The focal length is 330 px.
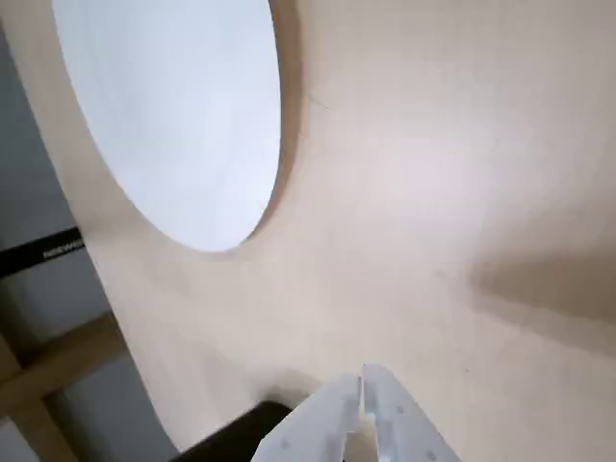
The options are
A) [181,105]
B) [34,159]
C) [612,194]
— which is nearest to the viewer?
[612,194]

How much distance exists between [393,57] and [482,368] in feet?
0.387

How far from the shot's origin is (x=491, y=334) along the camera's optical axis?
123 mm

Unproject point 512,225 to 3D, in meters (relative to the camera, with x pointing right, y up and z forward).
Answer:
(0.073, 0.009, 0.105)

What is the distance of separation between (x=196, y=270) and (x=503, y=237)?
0.576 feet

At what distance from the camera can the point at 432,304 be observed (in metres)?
0.133

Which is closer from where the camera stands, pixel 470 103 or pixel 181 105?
pixel 470 103

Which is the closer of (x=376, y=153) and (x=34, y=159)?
(x=376, y=153)

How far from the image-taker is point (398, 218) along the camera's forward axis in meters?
0.127

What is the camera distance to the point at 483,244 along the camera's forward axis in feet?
0.369

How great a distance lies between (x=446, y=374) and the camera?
0.142 metres

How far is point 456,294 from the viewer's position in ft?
0.411

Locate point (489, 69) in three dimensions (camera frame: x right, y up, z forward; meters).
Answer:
(0.058, 0.051, 0.094)

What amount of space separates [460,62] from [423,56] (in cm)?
1.1

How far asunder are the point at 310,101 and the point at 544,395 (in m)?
0.138

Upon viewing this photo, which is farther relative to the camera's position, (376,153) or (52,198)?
(52,198)

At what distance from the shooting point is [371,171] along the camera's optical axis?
0.415 ft

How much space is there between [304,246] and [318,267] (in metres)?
0.012

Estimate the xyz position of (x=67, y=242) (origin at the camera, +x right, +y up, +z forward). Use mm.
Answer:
(-305, 15, 480)

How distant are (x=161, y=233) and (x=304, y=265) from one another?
0.417 ft

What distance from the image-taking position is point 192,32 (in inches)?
5.75

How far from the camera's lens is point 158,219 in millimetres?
220

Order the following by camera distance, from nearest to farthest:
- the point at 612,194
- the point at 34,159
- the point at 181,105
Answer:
the point at 612,194, the point at 181,105, the point at 34,159
